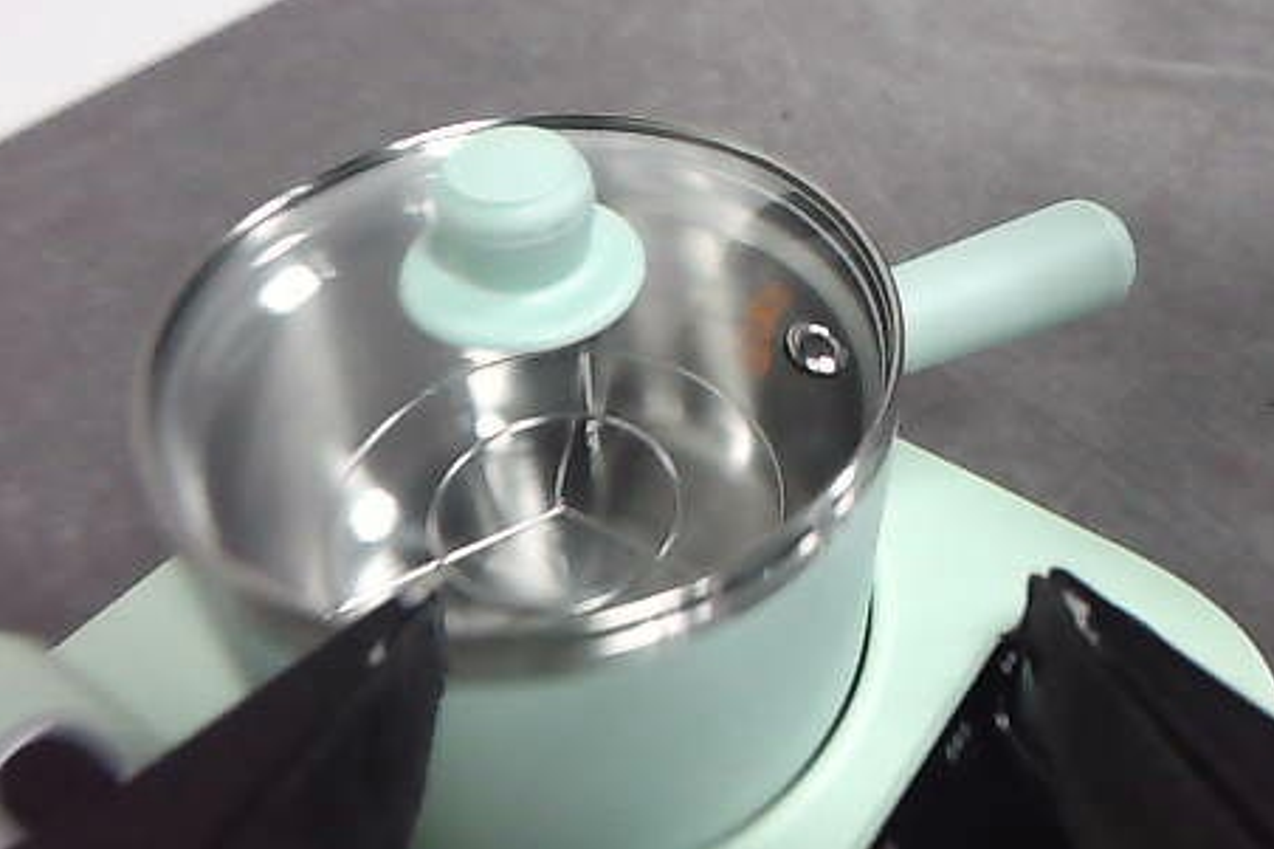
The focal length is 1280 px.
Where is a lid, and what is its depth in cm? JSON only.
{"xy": [359, 447], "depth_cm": 30.7}
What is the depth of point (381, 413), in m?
0.316
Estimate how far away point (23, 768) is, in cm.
21.7
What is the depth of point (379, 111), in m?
0.597
